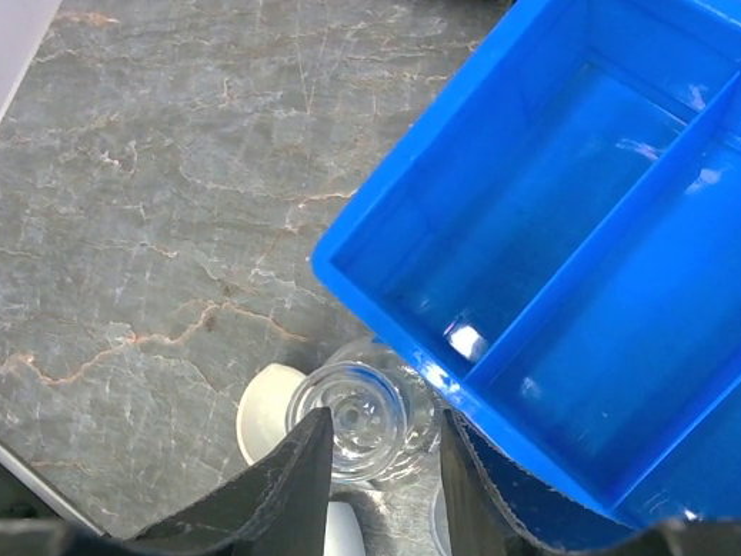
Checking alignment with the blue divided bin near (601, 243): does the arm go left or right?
Looks like right.
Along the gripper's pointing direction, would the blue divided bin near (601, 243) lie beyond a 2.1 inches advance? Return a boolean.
True
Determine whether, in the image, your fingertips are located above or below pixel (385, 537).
The fingertips appear above pixel (385, 537) in the image.
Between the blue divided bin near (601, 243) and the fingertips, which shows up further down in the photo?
In the photo, the fingertips appear further down.
